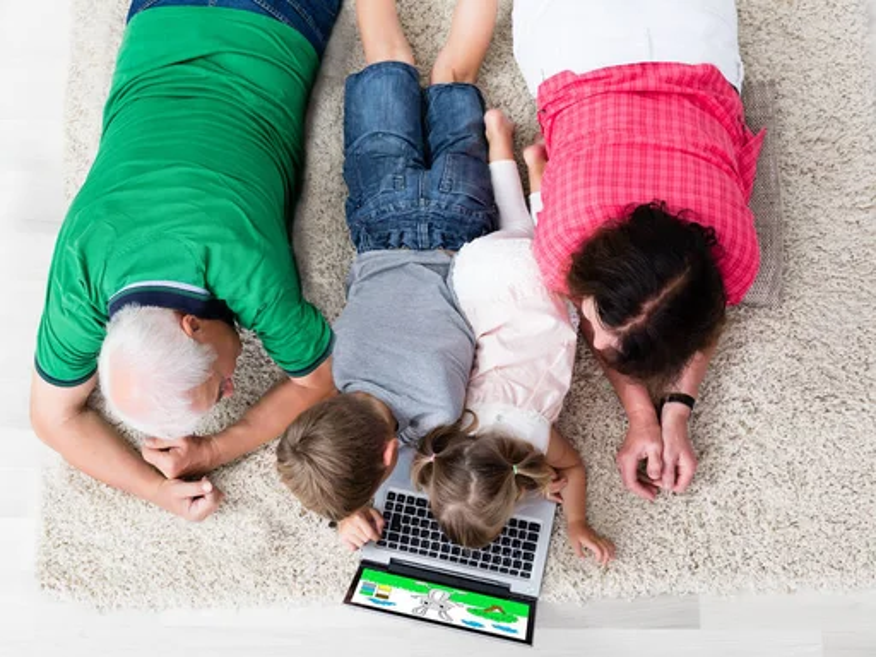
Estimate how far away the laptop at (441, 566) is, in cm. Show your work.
Endpoints: (359, 550), (541, 590)
Real size ≈ 25.7 cm
Size in pixels = √((541 − 359)² + (590 − 550)²) = 186 px
Focal length ≈ 840 px
Distance = focal length × real size / size in pixels = 840 × 25.7 / 186 = 116.1 cm
